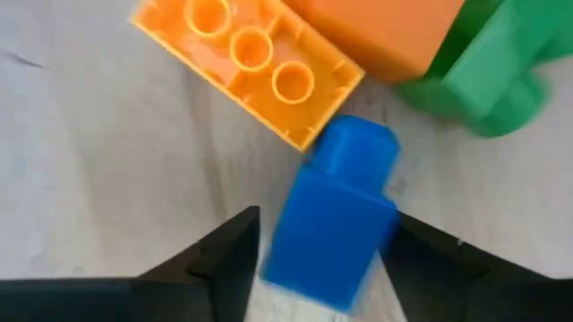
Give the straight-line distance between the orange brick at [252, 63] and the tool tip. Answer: My estimate: 2.3 inches.
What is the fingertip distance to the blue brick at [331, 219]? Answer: 1.1 inches away.
